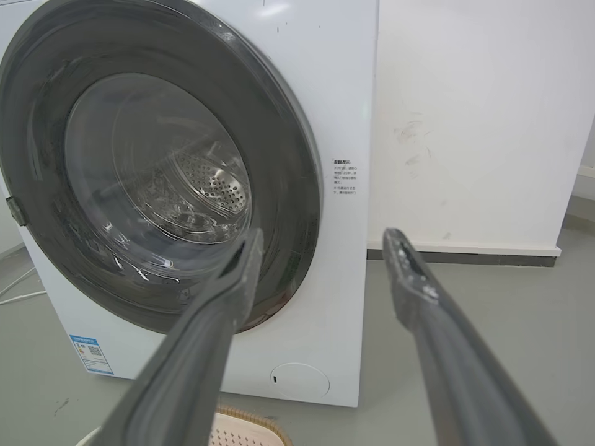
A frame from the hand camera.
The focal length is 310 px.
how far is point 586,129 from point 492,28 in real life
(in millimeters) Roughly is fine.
Approx. 404mm.

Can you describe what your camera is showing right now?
A white front-loading washing machine with a large dark-rimmed round door stands on a grey floor, and a metal drum is visible through the door. Two grey gripper fingers reach in from the bottom of the view, with part of a pale object with a beige edge between them at the bottom. A white panel or wall is behind on the right.

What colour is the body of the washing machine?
White

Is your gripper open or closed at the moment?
Open

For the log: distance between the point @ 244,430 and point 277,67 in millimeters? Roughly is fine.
Approx. 539mm.

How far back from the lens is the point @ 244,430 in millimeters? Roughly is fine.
Approx. 494mm.

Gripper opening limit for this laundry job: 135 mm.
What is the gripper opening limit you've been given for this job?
The gripper opening limit is 135 mm.

